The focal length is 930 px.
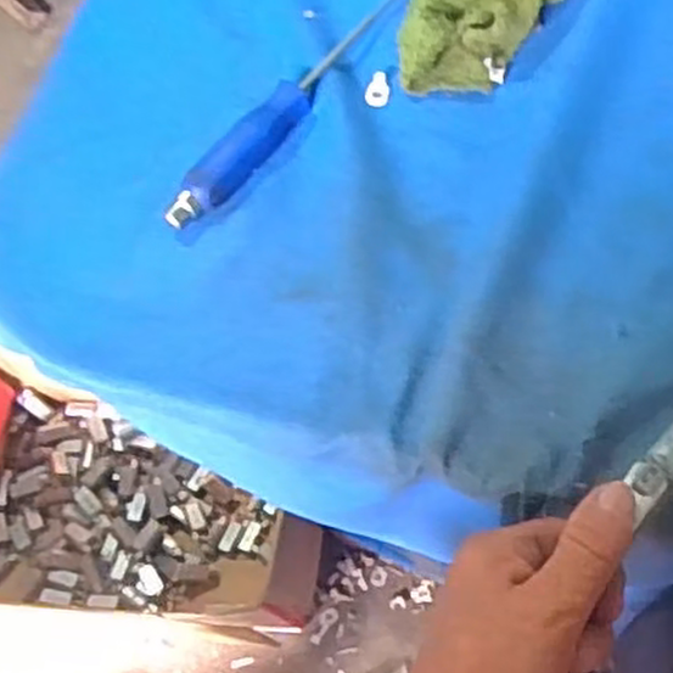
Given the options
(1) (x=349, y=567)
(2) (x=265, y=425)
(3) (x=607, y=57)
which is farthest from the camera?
(1) (x=349, y=567)

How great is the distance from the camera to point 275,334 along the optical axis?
425mm

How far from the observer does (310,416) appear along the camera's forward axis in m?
0.406

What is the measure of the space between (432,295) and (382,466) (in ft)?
0.268

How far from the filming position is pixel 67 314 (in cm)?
43.1

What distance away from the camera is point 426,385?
0.398 m

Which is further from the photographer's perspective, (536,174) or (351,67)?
(351,67)

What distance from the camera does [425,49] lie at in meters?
0.466

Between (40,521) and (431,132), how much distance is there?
77.0cm

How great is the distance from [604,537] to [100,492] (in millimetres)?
823

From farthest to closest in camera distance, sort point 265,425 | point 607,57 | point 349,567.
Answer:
point 349,567
point 607,57
point 265,425

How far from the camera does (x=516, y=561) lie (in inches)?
13.49

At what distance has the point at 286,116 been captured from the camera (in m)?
0.466

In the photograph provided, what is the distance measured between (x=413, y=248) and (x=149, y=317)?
0.402 ft

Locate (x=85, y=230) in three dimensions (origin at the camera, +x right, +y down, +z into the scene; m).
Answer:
(-0.114, -0.049, 0.456)

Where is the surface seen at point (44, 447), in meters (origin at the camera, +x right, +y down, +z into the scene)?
(-0.321, 0.125, 1.097)

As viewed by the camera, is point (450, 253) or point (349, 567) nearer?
point (450, 253)

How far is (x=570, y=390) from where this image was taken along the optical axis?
0.387m

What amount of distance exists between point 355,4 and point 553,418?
25.2 centimetres

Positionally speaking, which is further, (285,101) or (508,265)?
(285,101)

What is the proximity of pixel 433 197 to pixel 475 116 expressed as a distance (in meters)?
0.051

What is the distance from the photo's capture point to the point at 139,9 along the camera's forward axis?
20.66 inches

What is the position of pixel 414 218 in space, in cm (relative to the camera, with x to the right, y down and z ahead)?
(3.8, -5.5, 43.7)
